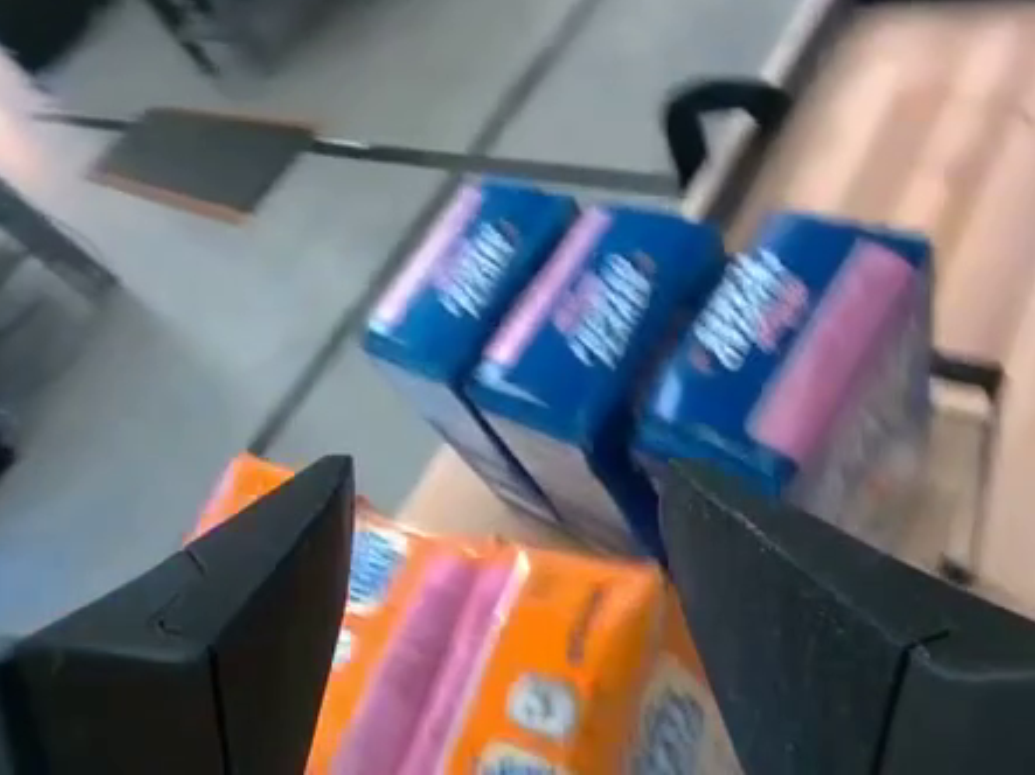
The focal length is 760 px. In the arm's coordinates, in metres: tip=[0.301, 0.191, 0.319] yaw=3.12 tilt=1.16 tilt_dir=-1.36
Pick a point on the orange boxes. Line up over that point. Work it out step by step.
Orange boxes: at (515, 671)
Where the gripper would land: (645, 648)
Offset right in the image ≈ -0.025 m
Offset up in the image ≈ -0.003 m
Image right, in the arm's axes = (cos(yaw), sin(yaw)) = (cos(3.12), sin(3.12)) = (-1.000, 0.022)
Image up, in the arm's axes = (-sin(yaw), cos(yaw)) = (-0.022, -1.000)
Move = offset right × image right + offset up × image up = -0.025 × (-1.000, 0.022) + (-0.003) × (-0.022, -1.000) = (0.025, 0.002) m
New position = tip + move = (0.301, 0.191) + (0.025, 0.002) = (0.326, 0.193) m
Distance to move = √(0.025² + 0.002²) = 0.025 m
Lined up to begin with (within 0.02 m)? 0.025 ≥ 0.02, so no
